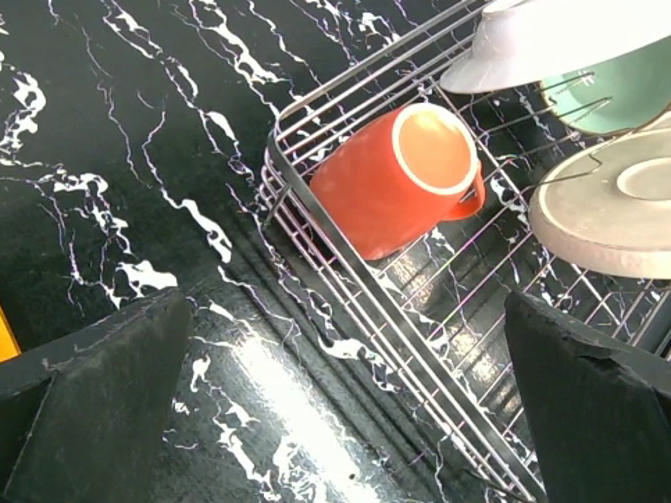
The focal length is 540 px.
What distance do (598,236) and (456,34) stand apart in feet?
0.869

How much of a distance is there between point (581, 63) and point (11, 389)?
33.7 centimetres

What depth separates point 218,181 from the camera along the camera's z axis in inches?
15.39

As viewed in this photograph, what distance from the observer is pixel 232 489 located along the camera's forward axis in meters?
0.341

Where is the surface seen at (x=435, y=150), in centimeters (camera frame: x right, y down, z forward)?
(5.8, -5.8, 30.8)

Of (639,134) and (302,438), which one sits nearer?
(302,438)

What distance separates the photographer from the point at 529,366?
129 millimetres

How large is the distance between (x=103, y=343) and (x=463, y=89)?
33.7cm

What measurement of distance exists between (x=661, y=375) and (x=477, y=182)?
0.876 feet

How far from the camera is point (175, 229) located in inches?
14.57

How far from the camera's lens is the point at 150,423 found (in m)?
0.123

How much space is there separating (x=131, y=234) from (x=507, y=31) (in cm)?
29.1

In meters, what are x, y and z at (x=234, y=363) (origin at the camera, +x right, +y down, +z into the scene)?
(-0.066, 0.074, 0.362)

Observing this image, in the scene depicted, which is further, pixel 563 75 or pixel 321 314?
pixel 563 75

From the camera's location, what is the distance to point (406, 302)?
419 mm

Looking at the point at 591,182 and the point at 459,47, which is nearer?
the point at 591,182

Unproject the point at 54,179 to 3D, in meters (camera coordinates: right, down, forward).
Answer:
(-0.179, -0.046, 0.350)

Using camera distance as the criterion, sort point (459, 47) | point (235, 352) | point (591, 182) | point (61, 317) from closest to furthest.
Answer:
1. point (61, 317)
2. point (235, 352)
3. point (591, 182)
4. point (459, 47)

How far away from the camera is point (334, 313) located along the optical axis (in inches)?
15.62

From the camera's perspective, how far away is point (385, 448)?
385 millimetres

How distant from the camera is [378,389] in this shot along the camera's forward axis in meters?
0.394

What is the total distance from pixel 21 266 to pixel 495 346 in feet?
1.136

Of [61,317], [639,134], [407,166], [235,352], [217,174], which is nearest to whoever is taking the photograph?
[407,166]
